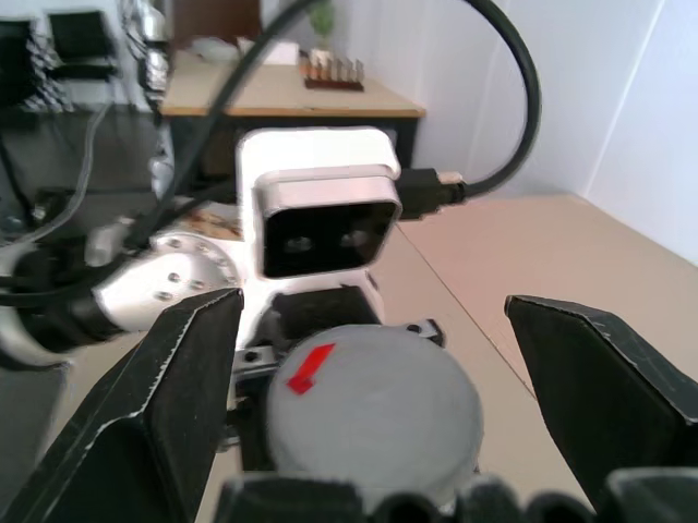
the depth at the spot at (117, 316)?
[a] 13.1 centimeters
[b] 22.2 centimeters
b

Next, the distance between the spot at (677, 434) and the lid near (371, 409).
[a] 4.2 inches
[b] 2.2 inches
b

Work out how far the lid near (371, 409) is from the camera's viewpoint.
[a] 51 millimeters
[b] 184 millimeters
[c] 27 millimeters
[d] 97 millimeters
d

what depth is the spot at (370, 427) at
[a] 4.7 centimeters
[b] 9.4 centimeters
b

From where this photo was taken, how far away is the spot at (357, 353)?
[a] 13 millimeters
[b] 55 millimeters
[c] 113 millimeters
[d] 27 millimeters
c

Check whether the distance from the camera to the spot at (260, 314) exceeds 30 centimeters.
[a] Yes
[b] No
b

